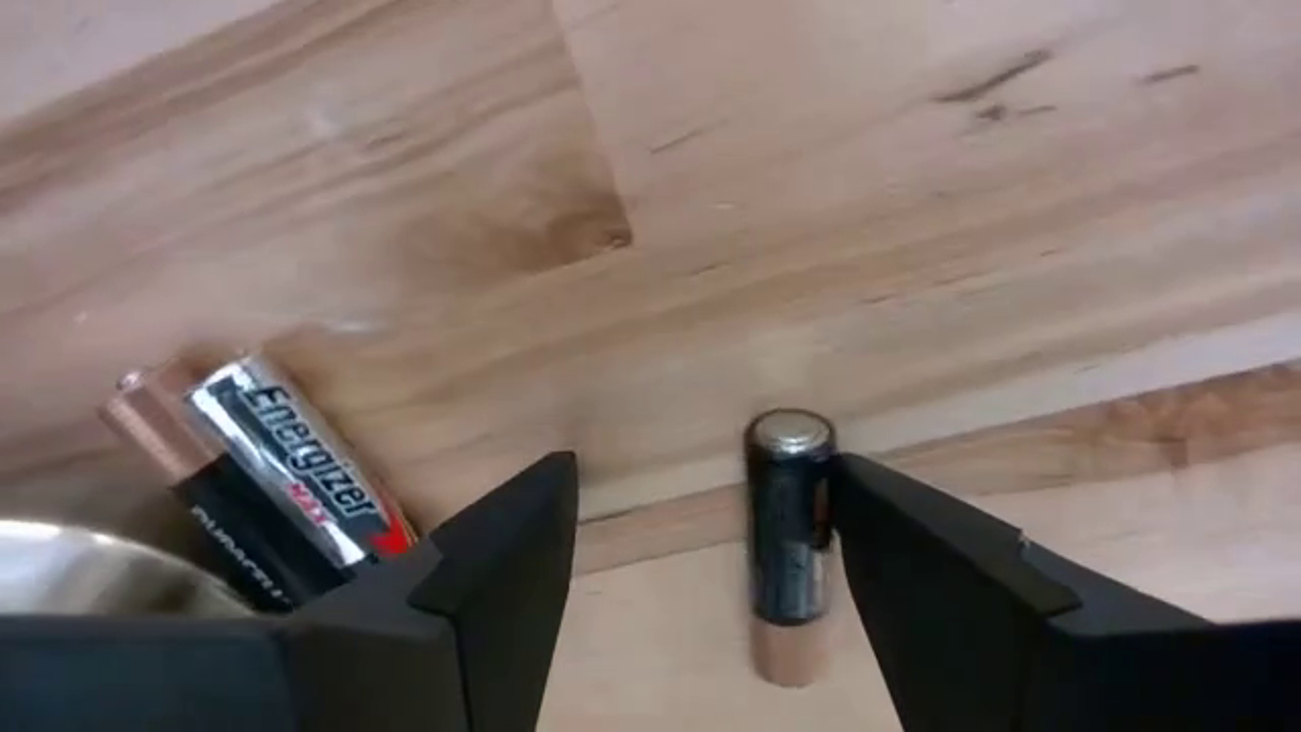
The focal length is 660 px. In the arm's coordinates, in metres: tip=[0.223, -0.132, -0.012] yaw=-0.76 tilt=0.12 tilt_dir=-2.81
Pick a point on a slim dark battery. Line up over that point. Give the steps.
Slim dark battery: pixel (785, 539)
Where the gripper would land: (714, 449)
Gap right in the image ≈ 0.012 m
Gap up in the image ≈ -0.011 m
Image right, in the arm's axes = (cos(yaw), sin(yaw)) = (cos(-0.76), sin(-0.76)) = (0.725, -0.689)
Image up, in the arm's axes = (-sin(yaw), cos(yaw)) = (0.689, 0.725)
Move = gap right × image right + gap up × image up = 0.012 × (0.725, -0.689) + (-0.011) × (0.689, 0.725) = (0.001, -0.016) m
Target = tip + move = (0.223, -0.132) + (0.001, -0.016) = (0.224, -0.148) m
Length of the move = √(0.001² + (-0.016)²) = 0.016 m
Already lined up (within 0.02 m)? 0.016 < 0.02, so yes
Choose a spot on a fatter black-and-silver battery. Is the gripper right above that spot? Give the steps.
Fatter black-and-silver battery: pixel (265, 484)
Where the gripper would land: (714, 449)
Gap right in the image ≈ -0.078 m
Gap up in the image ≈ -0.002 m
Image right, in the arm's axes = (cos(yaw), sin(yaw)) = (cos(-0.76), sin(-0.76)) = (0.725, -0.689)
Image up, in the arm's axes = (-sin(yaw), cos(yaw)) = (0.689, 0.725)
Move = gap right × image right + gap up × image up = -0.078 × (0.725, -0.689) + (-0.002) × (0.689, 0.725) = (-0.058, 0.052) m
Target = tip + move = (0.223, -0.132) + (-0.058, 0.052) = (0.165, -0.080) m
Length of the move = √((-0.058)² + 0.052²) = 0.078 m
Lined up (within 0.02 m)? 0.078 ≥ 0.02, so no
